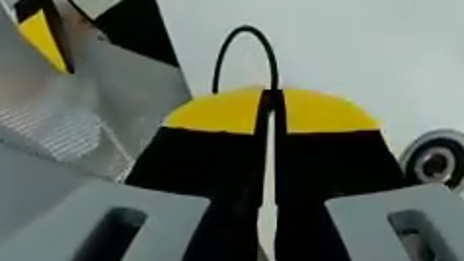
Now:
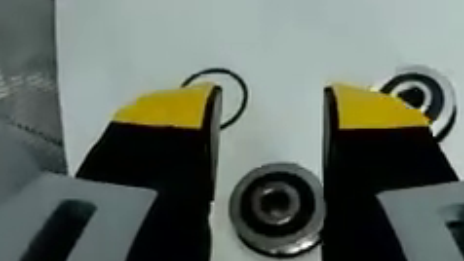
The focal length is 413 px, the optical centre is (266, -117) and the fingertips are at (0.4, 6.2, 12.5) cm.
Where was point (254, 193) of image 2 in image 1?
[416, 162]
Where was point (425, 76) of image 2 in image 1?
out of view
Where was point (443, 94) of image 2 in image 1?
out of view
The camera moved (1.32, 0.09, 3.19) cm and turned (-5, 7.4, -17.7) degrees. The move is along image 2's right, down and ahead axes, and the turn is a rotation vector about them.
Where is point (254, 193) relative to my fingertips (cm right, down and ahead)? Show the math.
In image 1: (416, 162)
Lens distortion: too large to triangulate
Estimated depth ≈ 13.6 cm
Right of the camera ≈ -0.5 cm
Down from the camera ≈ 12.9 cm
Offset = (right, down, depth) - fingertips = (-0.5, 12.9, 13.6) - (0.4, 6.2, 12.5) = (-0.9, 6.7, 1.1) cm
Would closing now pinch that exact spot? no
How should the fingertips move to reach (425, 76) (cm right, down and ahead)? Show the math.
In image 1: out of view, so can't triangulate
Estimated depth ≈ 16.6 cm
Right of the camera ≈ 7.4 cm
Down from the camera ≈ 8.9 cm
Offset = (right, down, depth) - fingertips = (7.4, 8.9, 16.6) - (0.4, 6.2, 12.5) = (7.0, 2.7, 4.1) cm
Would closing now pinch that exact spot? no
